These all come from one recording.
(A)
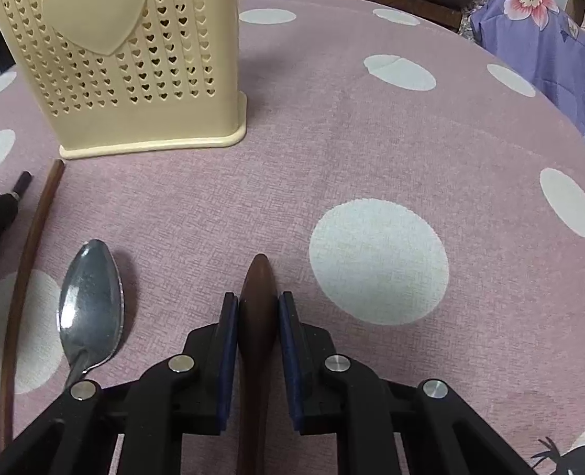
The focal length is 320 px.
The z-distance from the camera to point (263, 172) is 176 mm.
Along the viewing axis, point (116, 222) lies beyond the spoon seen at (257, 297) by 36 mm.
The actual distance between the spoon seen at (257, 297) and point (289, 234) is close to 47 mm.
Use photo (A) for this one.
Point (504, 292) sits 141 mm from the camera.
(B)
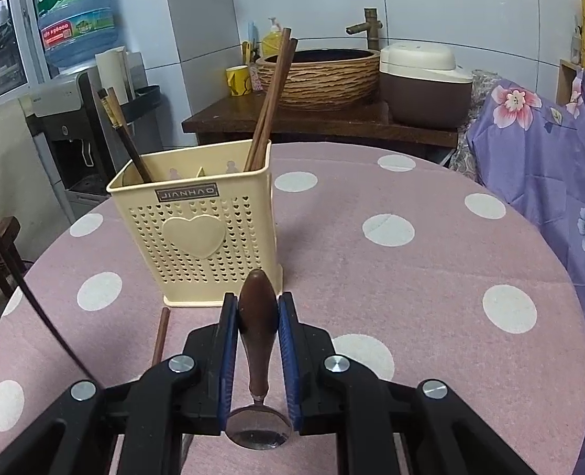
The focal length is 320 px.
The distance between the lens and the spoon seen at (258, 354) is 116 mm.
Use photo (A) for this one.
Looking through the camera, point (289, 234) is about 154 mm away.
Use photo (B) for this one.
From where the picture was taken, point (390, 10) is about 885 mm away.
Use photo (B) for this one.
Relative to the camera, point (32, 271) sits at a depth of 393 mm.
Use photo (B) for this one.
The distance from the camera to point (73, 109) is 720 mm.
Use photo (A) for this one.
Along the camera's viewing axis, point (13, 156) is 179 mm out.
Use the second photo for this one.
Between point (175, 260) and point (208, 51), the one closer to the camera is point (175, 260).
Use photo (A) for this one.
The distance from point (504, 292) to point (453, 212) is 55 mm.
